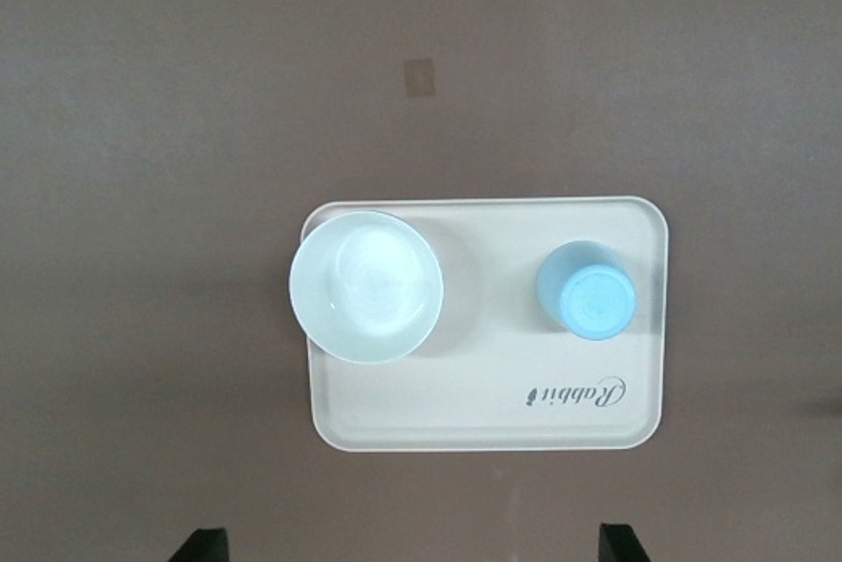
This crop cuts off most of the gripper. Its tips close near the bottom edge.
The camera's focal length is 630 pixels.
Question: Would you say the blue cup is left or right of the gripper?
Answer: Right.

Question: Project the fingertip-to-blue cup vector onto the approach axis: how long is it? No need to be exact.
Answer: Approx. 11 inches.

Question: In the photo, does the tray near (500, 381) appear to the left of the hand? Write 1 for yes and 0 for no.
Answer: 0

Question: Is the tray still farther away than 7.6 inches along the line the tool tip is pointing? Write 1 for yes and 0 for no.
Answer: 1

